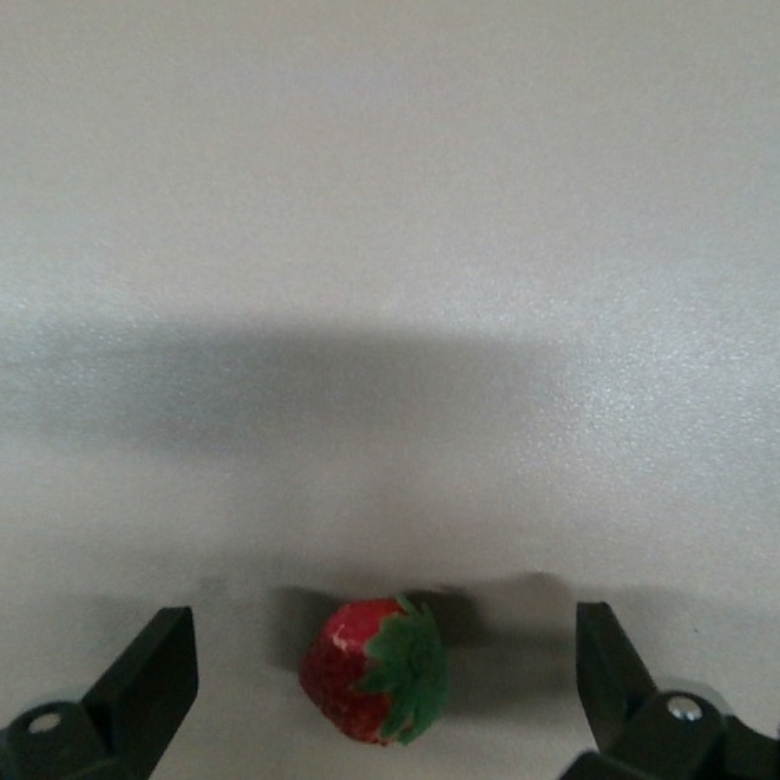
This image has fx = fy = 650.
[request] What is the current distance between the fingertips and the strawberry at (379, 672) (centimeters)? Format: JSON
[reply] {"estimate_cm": 2.1}
